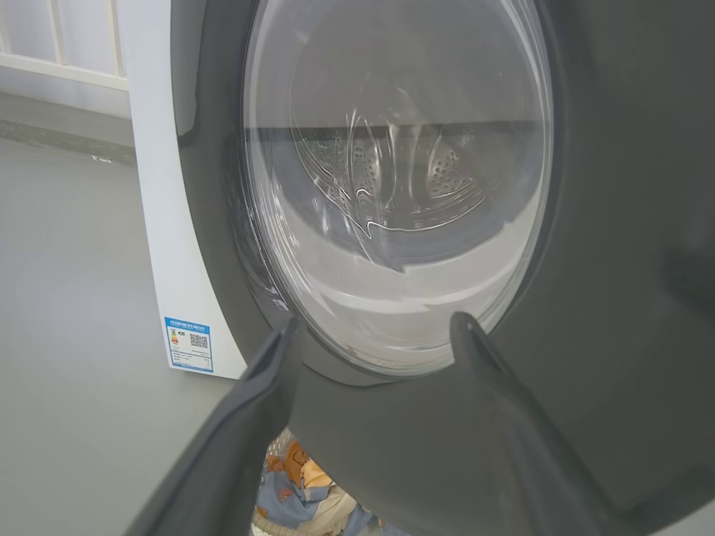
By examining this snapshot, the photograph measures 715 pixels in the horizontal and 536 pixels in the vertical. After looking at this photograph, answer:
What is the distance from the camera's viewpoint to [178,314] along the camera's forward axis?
0.555 meters

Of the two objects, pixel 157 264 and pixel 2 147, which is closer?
pixel 157 264

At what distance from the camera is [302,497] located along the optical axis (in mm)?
454

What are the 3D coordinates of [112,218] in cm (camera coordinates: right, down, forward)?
(-63.1, -12.8, 98.8)

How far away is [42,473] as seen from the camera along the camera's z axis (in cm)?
49.0

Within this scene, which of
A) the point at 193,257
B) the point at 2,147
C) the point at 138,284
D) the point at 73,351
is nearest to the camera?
the point at 193,257

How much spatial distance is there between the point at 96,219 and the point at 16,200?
0.215 metres

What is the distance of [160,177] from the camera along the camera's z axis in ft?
1.439

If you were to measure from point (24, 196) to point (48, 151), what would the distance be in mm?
337

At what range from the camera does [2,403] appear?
55.2 cm

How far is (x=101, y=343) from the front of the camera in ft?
2.193

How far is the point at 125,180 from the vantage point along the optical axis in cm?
116.5

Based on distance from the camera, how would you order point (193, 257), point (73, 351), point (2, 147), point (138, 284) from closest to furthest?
point (193, 257), point (73, 351), point (138, 284), point (2, 147)

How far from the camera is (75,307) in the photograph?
723mm

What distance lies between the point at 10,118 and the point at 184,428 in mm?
1274

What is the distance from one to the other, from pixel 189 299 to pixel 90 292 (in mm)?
371

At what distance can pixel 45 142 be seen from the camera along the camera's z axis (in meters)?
1.230

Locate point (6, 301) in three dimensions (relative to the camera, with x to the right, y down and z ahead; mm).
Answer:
(-645, 61, 706)

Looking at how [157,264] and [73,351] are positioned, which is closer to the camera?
[157,264]

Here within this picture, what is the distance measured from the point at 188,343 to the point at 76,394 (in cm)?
18.4

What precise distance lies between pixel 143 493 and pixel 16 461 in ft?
0.565

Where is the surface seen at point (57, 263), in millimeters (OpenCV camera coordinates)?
(-634, -9, 815)
